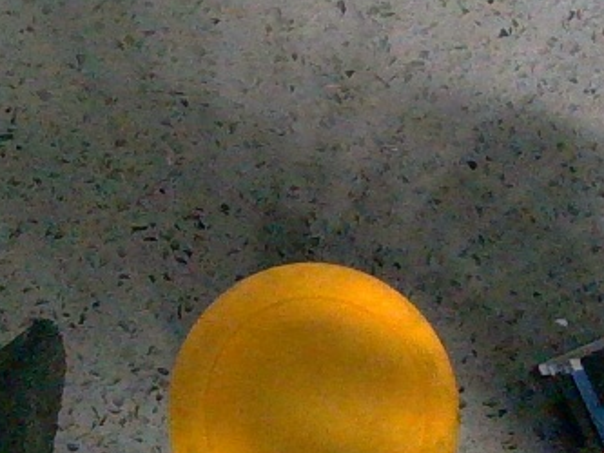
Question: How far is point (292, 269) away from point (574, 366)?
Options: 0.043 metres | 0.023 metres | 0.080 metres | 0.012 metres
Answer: 0.080 metres

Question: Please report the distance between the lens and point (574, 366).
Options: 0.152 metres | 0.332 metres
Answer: 0.152 metres

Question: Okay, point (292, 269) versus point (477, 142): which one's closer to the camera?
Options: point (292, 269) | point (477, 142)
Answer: point (292, 269)

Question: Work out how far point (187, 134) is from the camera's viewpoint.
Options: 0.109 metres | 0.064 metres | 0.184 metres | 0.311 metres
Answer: 0.184 metres

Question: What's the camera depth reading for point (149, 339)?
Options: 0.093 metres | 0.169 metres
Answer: 0.169 metres

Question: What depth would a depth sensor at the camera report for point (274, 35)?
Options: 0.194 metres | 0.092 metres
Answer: 0.194 metres

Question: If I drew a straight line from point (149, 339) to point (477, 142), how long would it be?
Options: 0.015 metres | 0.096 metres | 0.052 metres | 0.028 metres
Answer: 0.096 metres

